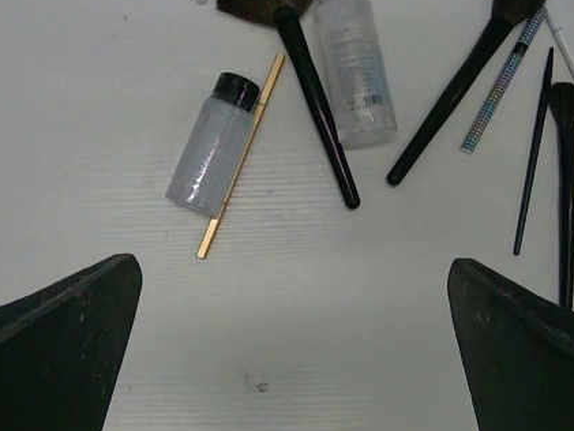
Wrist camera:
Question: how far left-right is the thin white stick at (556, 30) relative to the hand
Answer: right by 18.9 cm

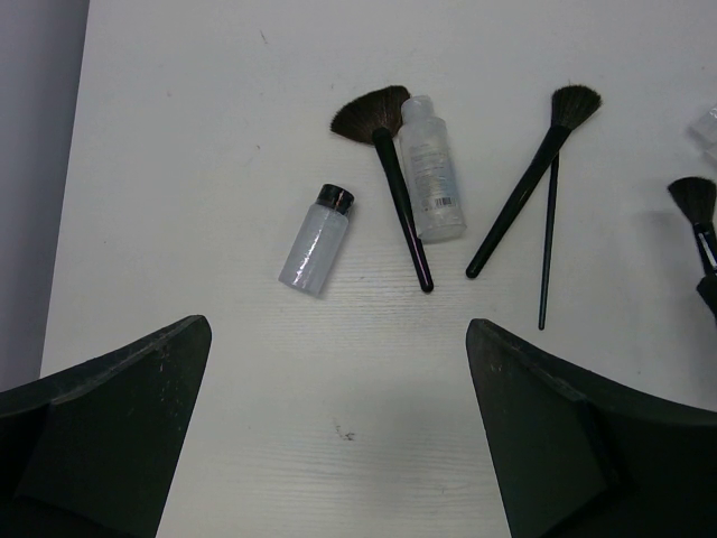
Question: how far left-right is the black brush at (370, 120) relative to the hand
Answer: right by 1.8 cm

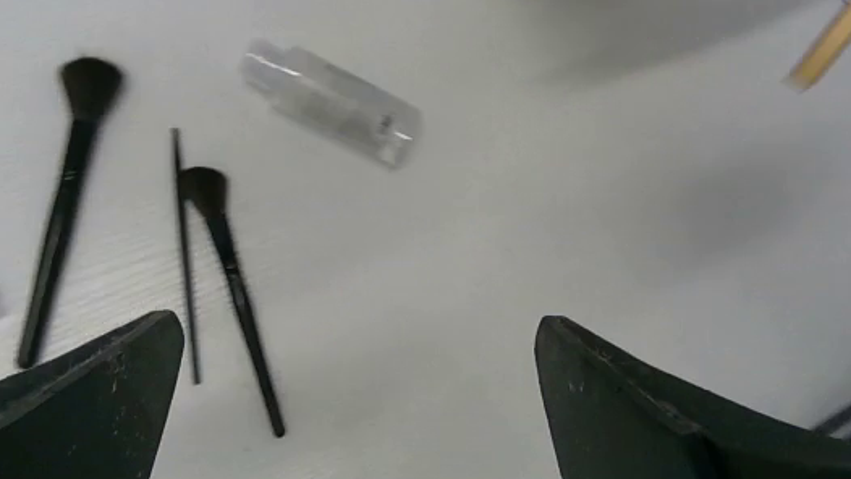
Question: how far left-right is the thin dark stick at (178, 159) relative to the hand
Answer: left by 12.4 cm

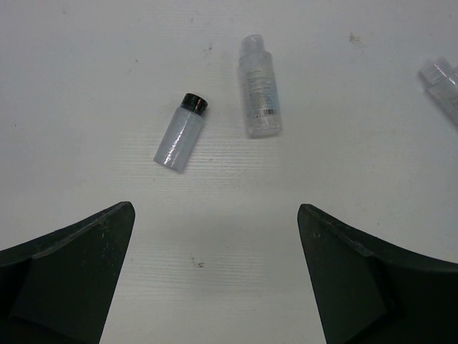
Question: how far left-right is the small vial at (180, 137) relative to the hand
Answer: left by 4.7 cm

